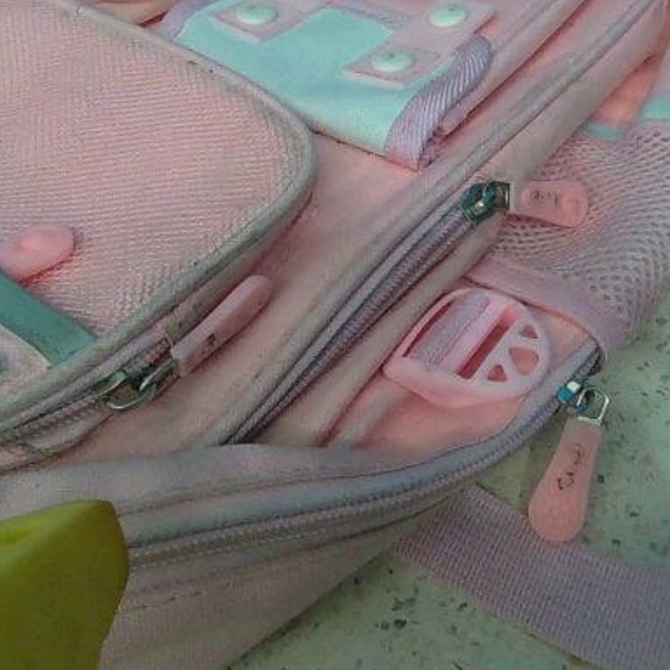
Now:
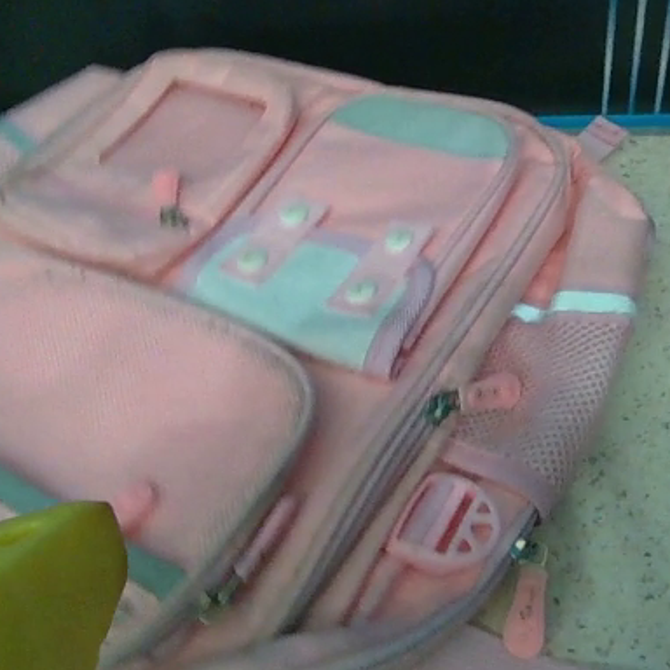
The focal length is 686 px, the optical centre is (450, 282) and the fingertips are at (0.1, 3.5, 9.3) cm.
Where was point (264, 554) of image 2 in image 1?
[216, 342]
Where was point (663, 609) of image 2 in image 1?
out of view
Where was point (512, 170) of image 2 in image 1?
out of view
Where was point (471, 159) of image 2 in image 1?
out of view
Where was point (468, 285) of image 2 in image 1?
[533, 77]
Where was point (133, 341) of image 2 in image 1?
[86, 71]
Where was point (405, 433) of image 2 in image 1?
[432, 225]
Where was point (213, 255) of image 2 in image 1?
[209, 3]
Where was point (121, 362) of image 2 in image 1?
[65, 91]
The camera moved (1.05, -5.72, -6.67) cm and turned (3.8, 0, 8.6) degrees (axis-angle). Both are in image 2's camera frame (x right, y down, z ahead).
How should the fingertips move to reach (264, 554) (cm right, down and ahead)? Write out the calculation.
Match in image 1: (216, 342)
Lens distortion: small
Corrected for the turn = (216, 342) rotated by (-3.8, 0, -8.6) degrees = (229, 423)
Shift in y = 423 - 554 = -131 px
Pixels from centre = 423 - 282 = 141 px
Depth = (focal length · move down - pixels from centre · move ahead) / shift = (686 · (-5.72) - 141 · (-6.67)) / (-131) = (-3923.92 - (-940.47)) / (-131) = -2983.45 / (-131) = 22.8 cm
Right of the camera = (x - centre x) · depth / focal length = (264 - 450) · 22.8 / 686 = -6.2 cm
Down from the camera = (y - centre y) · depth / focal length = (554 - 282) · 22.8 / 686 = 9.0 cm
From the fingertips = (right, down, depth) - fingertips = (-6.2, 9.0, 22.8) - (0.1, 3.5, 9.3) = (-6.3, 5.5, 13.5) cm
Would the fingertips close on that exact spot? no
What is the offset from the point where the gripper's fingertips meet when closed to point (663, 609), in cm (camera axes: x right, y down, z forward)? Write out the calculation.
Match in image 1: out of view, so can't triangulate
Depth ≈ 24.0 cm
Right of the camera ≈ 7.5 cm
Down from the camera ≈ 11.6 cm
From the fingertips = (right, down, depth) - fingertips = (7.5, 11.6, 24.0) - (0.1, 3.5, 9.3) = (7.4, 8.1, 14.7) cm
Would the fingertips close on that exact spot? no
